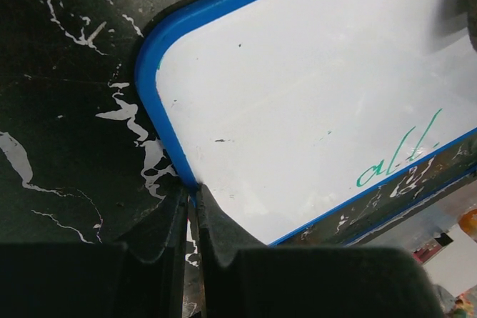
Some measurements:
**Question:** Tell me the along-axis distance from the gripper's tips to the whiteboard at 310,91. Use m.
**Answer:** 0.024 m

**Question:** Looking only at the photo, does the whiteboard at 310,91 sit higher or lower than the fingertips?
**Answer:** higher

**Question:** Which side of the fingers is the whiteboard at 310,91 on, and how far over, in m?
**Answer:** right: 0.053 m

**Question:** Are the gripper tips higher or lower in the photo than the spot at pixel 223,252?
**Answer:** higher

